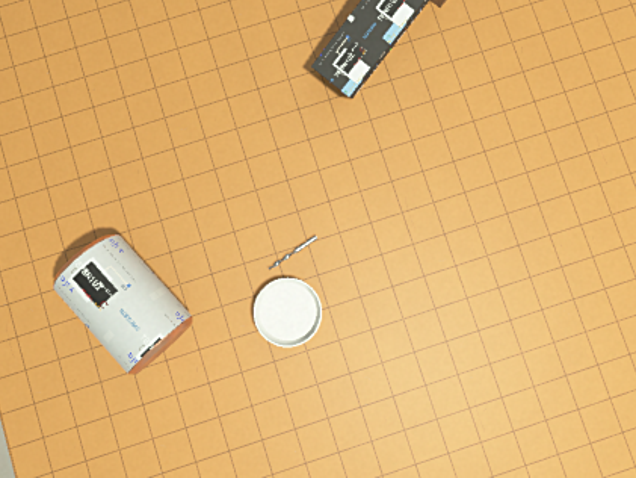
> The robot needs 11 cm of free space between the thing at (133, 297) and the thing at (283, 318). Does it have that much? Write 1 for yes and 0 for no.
0
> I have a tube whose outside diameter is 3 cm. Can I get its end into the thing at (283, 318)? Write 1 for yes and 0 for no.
1
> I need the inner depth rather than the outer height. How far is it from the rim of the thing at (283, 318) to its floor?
~1 cm
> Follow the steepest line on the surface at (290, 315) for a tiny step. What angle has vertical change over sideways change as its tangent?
~0°
